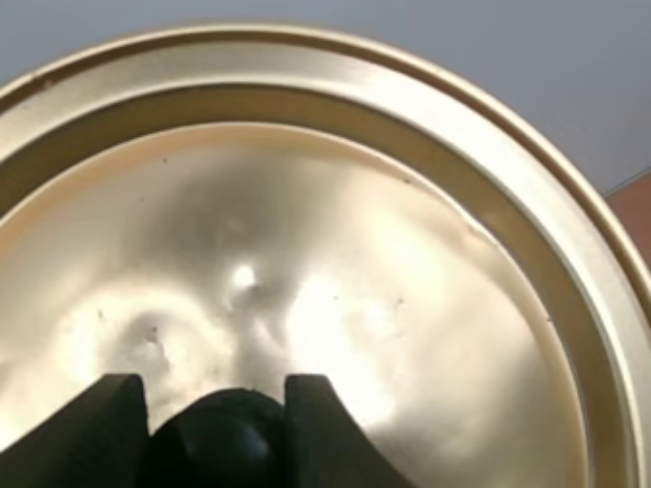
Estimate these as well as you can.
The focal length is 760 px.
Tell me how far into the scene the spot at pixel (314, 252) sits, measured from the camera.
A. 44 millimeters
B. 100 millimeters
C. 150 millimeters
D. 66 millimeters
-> C
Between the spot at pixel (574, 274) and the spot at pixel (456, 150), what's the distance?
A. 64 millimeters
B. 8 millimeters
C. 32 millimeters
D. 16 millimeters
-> C
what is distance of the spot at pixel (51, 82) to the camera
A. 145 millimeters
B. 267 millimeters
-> A
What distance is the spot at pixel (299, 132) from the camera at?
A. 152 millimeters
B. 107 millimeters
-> A
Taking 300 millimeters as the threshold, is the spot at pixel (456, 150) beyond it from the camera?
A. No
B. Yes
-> A
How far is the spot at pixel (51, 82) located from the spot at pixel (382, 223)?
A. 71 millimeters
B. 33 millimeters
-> A
